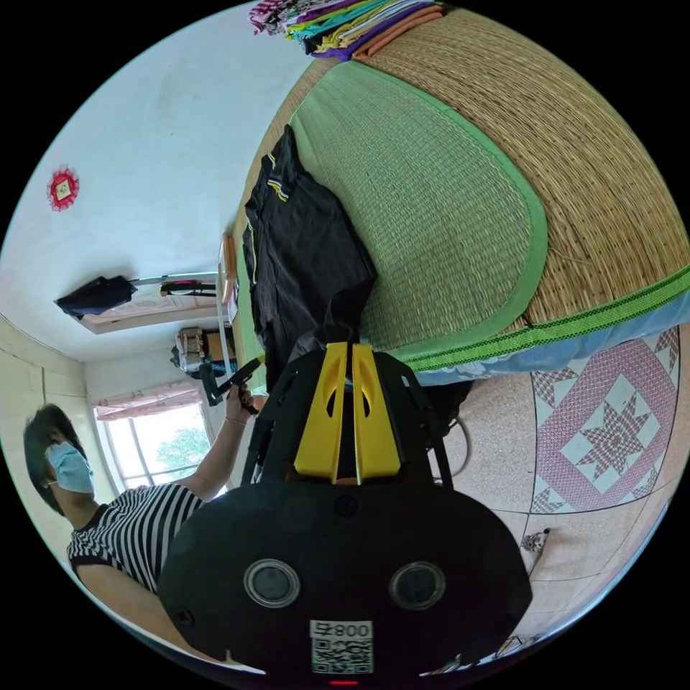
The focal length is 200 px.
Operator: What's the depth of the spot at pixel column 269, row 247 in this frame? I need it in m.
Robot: 0.560
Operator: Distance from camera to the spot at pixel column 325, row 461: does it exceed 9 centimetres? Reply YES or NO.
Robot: NO
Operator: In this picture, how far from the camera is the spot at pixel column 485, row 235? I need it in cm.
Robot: 13.6
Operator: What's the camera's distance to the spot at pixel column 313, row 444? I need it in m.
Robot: 0.065
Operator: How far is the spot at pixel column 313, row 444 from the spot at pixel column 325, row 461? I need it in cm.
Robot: 0.8
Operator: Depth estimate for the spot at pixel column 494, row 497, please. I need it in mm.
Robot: 641
